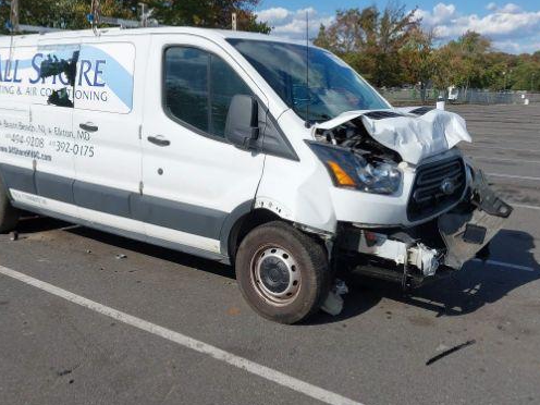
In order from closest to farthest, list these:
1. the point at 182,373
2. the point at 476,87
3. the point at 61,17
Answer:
the point at 182,373
the point at 61,17
the point at 476,87

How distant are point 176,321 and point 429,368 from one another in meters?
1.87

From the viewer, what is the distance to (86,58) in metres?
5.45

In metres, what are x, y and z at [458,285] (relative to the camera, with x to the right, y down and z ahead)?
(1.74, 0.76, 5.38)

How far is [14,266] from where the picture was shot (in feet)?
18.4

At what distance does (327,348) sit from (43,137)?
11.9 ft

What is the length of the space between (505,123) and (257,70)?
2732cm

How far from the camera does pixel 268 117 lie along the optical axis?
4287mm

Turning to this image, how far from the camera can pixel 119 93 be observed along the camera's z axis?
5.16 meters

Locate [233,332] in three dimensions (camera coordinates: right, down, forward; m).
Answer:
(-0.27, 0.96, 4.30)

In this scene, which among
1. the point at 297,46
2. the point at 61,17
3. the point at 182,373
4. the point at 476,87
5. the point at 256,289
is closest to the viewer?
the point at 182,373

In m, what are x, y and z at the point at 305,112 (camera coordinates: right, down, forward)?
(0.27, -0.69, 4.43)

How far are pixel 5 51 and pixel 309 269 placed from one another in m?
4.33

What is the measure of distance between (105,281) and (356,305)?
227cm

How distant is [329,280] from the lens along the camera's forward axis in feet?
14.1

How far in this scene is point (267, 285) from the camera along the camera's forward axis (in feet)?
14.7

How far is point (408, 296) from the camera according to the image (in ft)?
16.8

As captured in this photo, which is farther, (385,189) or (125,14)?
(125,14)

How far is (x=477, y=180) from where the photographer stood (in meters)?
5.14

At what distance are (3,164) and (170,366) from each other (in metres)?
3.72

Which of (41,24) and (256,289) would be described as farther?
(41,24)

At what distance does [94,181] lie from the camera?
5.43m

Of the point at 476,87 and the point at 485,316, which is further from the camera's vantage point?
the point at 476,87
